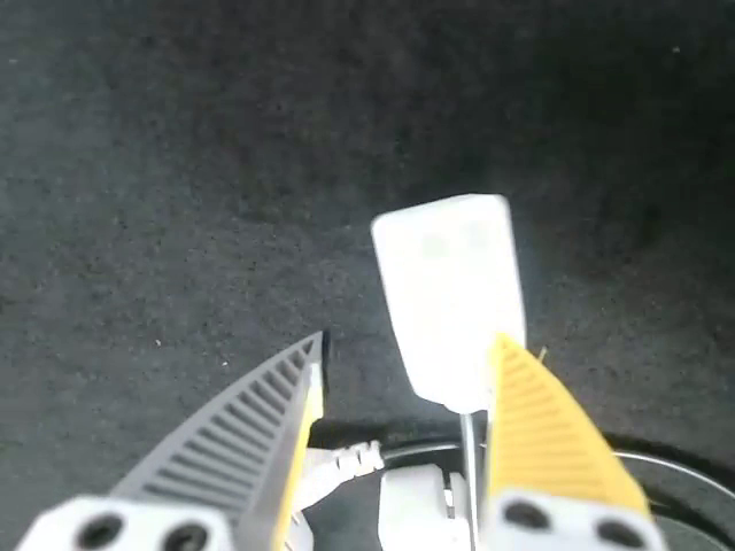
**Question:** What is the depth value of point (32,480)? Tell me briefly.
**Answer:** Maybe 209 millimeters.

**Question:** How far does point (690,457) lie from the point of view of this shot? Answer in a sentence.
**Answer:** I'd say 157 millimeters.

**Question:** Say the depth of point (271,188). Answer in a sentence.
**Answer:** It's roughly 149 millimeters from the lens.

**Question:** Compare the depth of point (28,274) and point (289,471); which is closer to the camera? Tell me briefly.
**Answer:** Looks like point (289,471).

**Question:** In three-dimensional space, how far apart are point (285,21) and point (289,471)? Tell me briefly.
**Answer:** Around 107 millimeters, point to point.

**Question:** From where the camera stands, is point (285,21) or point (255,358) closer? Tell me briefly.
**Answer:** Point (285,21).

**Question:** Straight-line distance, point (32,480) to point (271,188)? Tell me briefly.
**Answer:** Roughly 162 millimeters.

